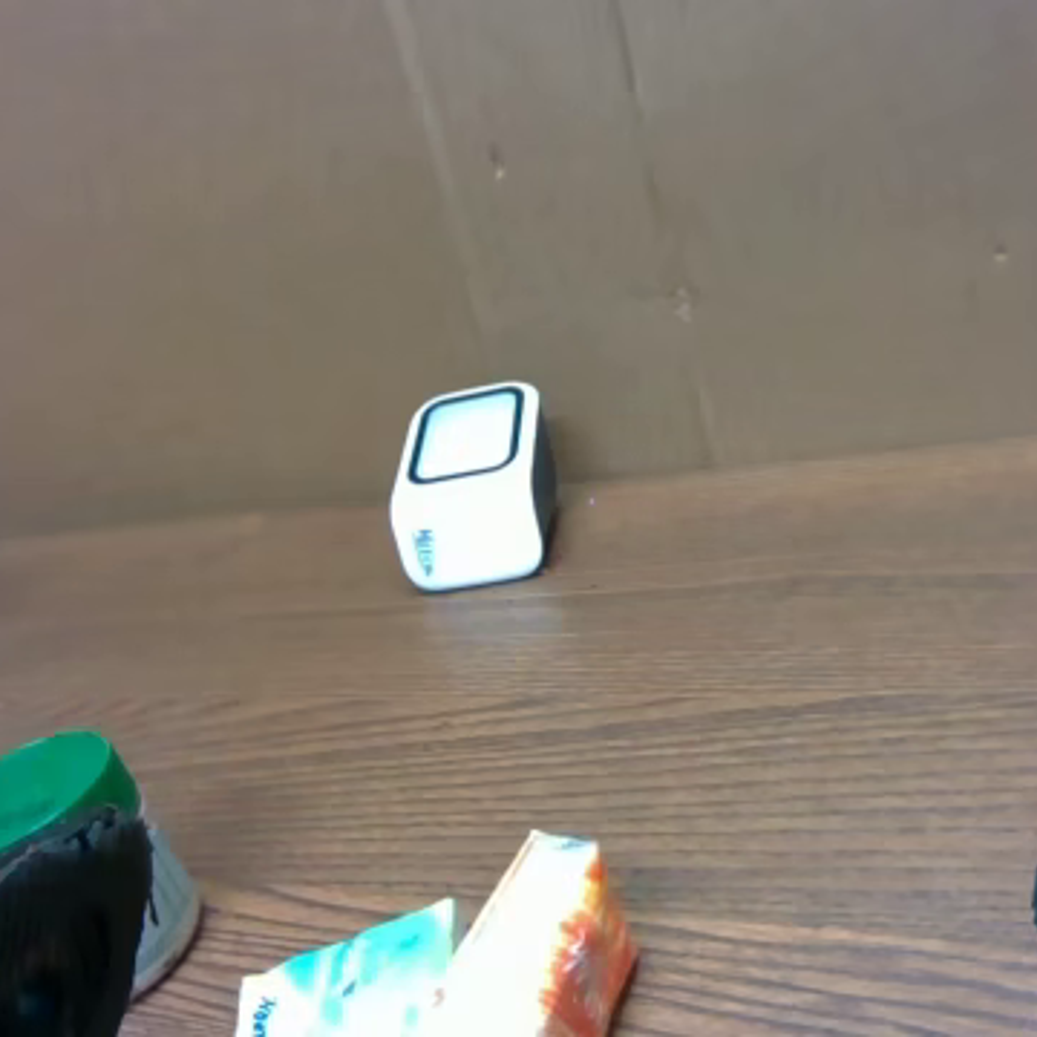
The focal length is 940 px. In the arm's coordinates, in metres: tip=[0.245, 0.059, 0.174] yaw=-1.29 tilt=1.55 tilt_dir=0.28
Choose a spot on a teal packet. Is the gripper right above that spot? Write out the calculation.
Teal packet: at (355, 989)
Spot straight below the gripper: below the image
Gap right in the image ≈ -0.112 m
Gap up in the image ≈ 0.121 m
Image right, in the arm's axes = (cos(yaw), sin(yaw)) = (cos(-1.29), sin(-1.29)) = (0.277, -0.961)
Image up, in the arm's axes = (-sin(yaw), cos(yaw)) = (0.961, 0.277)
Move = gap right · image right + gap up · image up = -0.112 · (0.277, -0.961) + 0.121 · (0.961, 0.277) = (0.085, 0.141) m
Target = tip + move = (0.245, 0.059) + (0.085, 0.141) = (0.330, 0.200) m
Distance to move = √(0.085² + 0.141²) = 0.165 m
Lined up (within 0.02 m)? 0.165 ≥ 0.02, so no
